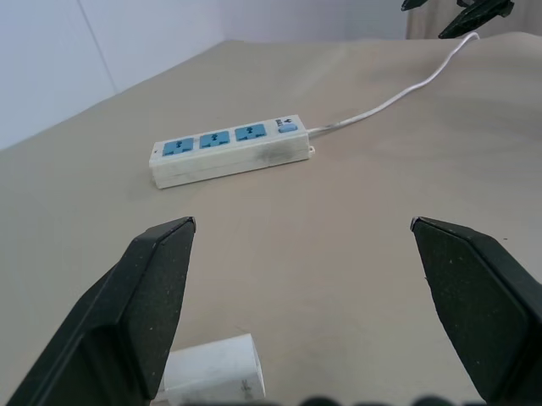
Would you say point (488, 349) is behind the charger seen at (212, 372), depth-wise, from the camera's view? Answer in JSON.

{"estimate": false}

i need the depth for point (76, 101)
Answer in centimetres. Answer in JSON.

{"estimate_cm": 56.4}

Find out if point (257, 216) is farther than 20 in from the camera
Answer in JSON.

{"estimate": false}

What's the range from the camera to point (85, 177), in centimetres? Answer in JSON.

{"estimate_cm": 39.6}

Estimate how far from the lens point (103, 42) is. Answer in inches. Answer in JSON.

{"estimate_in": 23.0}

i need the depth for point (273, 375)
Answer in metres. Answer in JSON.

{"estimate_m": 0.188}

